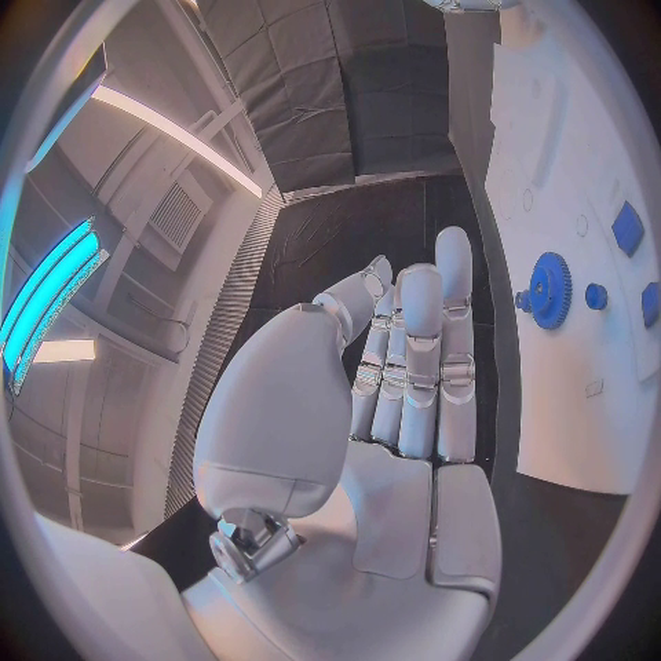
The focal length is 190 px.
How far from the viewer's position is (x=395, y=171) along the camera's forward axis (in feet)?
3.340

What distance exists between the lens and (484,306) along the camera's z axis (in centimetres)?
61.7

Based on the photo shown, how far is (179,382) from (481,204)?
6.515ft

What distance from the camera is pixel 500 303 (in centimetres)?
22.8

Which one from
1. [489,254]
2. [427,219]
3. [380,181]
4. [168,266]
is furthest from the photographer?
[168,266]

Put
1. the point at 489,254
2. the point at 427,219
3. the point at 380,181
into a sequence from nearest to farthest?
1. the point at 489,254
2. the point at 427,219
3. the point at 380,181

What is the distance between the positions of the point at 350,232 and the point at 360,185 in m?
0.372

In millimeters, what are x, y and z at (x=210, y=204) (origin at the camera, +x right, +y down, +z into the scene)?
(-1447, -1197, 1705)

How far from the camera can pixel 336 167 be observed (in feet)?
3.535

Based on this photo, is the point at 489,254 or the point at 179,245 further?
the point at 179,245

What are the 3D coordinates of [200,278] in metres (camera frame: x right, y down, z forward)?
(-1.349, -0.435, 1.575)

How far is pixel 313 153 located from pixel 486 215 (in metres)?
1.173

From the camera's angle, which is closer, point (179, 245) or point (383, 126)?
point (383, 126)

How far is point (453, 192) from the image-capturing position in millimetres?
806

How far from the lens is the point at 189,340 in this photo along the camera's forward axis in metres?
1.368

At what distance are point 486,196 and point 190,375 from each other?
1.834 m

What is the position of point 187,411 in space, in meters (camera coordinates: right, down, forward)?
(-1.171, 0.503, 1.179)

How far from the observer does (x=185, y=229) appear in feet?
4.961

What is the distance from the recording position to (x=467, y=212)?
74.0 centimetres

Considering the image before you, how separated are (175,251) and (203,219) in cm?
47.1

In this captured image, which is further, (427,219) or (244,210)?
(244,210)

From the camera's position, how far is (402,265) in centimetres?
80.8

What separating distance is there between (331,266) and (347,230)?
212mm
